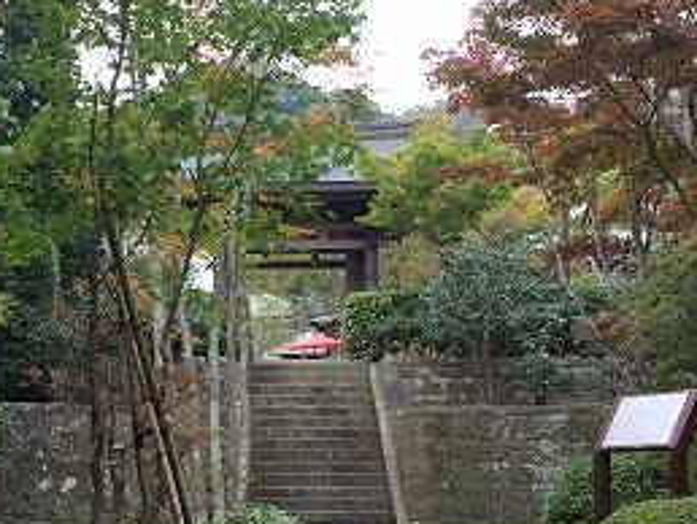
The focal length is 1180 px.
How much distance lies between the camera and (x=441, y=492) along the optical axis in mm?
17061

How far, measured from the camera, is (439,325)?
19.7 meters

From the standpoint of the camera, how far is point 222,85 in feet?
17.6

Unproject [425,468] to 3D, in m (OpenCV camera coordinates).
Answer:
(1.11, 3.02, 17.23)

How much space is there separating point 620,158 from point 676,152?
2.13 ft

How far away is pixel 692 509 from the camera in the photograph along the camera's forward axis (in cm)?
638

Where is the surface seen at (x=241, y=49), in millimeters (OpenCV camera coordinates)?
(-478, -925, 5305)

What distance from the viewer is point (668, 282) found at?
10.4 metres

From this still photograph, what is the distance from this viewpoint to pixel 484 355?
19.5 metres

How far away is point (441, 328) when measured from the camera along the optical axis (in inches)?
775

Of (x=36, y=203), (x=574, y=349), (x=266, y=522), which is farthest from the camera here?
(x=574, y=349)

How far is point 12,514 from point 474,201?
11.8 m

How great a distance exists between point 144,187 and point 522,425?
1301 centimetres

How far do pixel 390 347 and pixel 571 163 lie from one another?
8.16 metres

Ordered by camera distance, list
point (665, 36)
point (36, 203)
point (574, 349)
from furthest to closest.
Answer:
1. point (574, 349)
2. point (665, 36)
3. point (36, 203)

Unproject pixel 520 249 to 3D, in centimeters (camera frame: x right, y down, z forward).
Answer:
(278, -16, 1995)

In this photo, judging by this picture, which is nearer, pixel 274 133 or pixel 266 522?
pixel 274 133

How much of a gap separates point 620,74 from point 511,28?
1276 mm

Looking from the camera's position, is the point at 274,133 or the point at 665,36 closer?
the point at 274,133

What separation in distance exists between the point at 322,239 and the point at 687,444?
19331mm

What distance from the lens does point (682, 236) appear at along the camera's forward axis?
526 inches

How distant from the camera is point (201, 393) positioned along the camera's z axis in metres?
12.2
